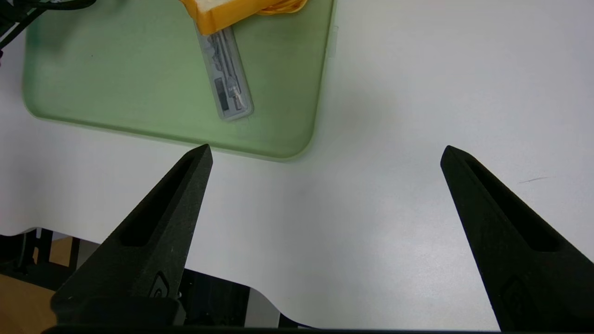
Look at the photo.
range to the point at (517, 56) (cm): 26.3
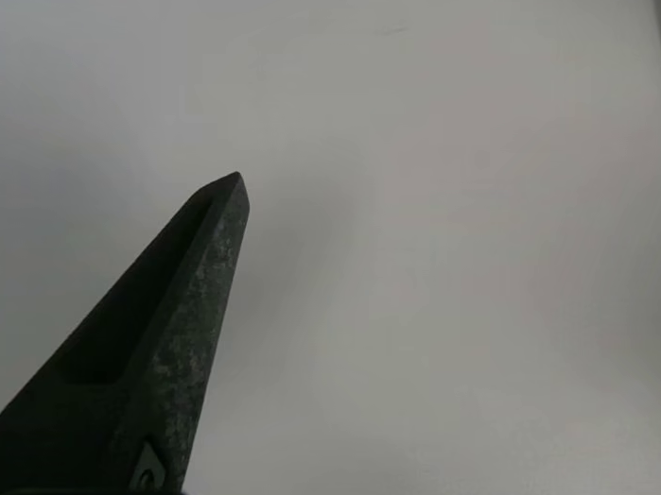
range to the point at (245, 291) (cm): 29.6
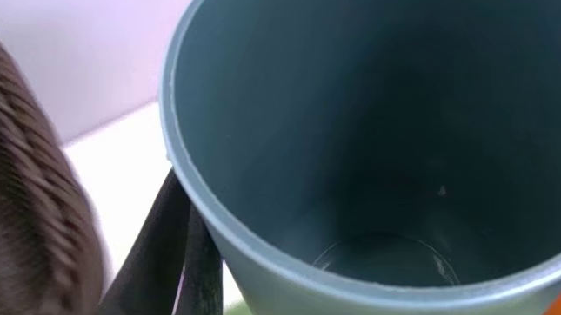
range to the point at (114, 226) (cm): 32.5
